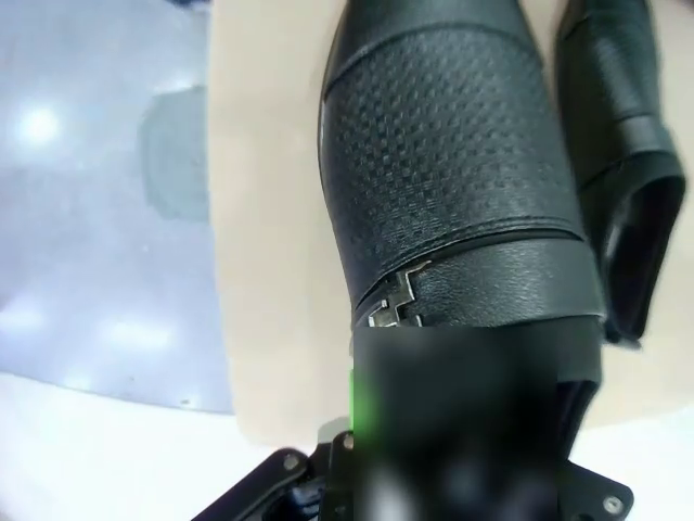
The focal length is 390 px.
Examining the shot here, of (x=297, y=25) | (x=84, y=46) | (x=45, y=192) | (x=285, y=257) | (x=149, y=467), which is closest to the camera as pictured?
(x=297, y=25)

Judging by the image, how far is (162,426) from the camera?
1.381 meters

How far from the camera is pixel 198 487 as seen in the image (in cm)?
123.6

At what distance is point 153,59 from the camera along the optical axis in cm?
89.7

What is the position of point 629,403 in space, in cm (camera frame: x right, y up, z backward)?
(30.8, -13.6, -34.9)

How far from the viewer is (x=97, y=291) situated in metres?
1.197

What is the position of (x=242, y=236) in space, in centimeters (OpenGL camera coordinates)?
(-7.7, 3.1, -25.8)

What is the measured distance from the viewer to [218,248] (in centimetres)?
26.1

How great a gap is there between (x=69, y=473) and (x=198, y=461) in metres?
0.613

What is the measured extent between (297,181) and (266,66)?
7.7cm

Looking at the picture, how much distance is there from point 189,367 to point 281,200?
4.134ft

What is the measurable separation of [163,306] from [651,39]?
137.6 cm

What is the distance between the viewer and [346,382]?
31.2cm

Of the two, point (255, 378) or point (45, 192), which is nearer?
point (255, 378)

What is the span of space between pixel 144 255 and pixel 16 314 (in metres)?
0.799

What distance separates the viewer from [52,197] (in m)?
1.045

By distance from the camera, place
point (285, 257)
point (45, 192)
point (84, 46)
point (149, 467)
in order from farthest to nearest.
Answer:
point (149, 467) → point (45, 192) → point (84, 46) → point (285, 257)

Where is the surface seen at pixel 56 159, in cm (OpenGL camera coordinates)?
(-99.1, 40.7, -99.3)

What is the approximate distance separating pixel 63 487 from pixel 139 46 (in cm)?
164.9

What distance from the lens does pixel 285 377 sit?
31.0 centimetres

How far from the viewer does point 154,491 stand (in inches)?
47.58

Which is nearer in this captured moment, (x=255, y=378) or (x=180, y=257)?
(x=255, y=378)

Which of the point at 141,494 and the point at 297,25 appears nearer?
the point at 297,25
